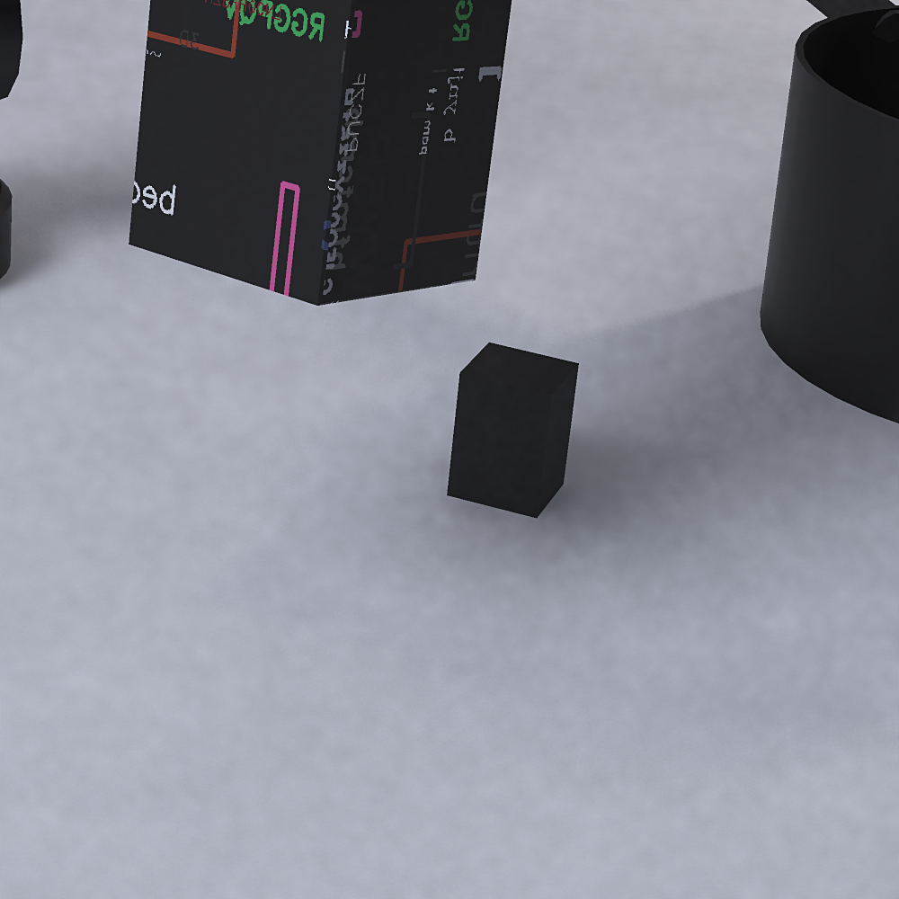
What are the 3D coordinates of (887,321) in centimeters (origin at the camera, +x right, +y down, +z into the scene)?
(16.5, -4.8, 95.0)

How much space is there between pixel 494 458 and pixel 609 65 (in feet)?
1.716

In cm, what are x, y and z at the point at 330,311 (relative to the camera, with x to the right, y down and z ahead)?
(-4.7, -5.5, 100.7)

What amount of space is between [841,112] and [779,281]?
8.6cm

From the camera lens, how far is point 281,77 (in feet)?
2.151

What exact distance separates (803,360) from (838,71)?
0.139 metres

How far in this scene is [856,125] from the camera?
937 millimetres

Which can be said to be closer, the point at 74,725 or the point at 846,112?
the point at 74,725

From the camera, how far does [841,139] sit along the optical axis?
3.102ft

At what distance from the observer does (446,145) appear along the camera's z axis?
2.238 ft

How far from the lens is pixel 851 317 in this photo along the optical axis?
0.961m

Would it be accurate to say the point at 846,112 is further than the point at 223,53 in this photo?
Yes

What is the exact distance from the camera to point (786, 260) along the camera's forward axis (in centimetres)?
99.6

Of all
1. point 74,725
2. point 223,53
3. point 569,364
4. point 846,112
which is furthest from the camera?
point 846,112

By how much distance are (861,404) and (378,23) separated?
379 millimetres

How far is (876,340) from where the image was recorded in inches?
37.64

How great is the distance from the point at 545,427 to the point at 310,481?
3.37 inches

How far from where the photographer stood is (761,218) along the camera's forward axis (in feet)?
3.771

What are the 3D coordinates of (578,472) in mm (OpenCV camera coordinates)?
(46, 8, 899)

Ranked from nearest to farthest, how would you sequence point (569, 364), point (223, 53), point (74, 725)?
1. point (223, 53)
2. point (74, 725)
3. point (569, 364)

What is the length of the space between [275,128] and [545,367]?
0.738ft

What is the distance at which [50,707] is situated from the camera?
0.730 meters

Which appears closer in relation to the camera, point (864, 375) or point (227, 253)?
point (227, 253)
